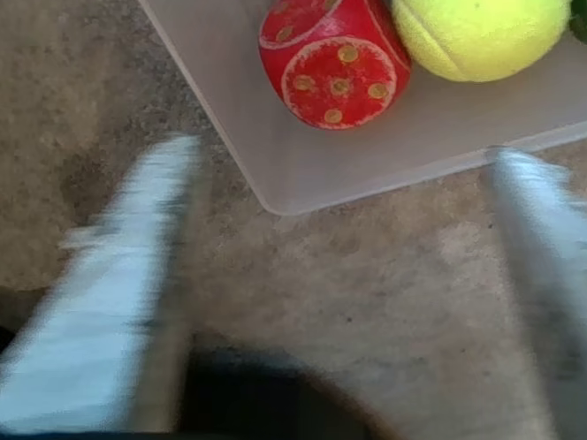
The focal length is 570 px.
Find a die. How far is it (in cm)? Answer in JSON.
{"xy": [330, 47], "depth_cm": 21.9}
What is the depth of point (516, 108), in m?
0.24
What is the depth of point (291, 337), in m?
0.47
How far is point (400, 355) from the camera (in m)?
0.50
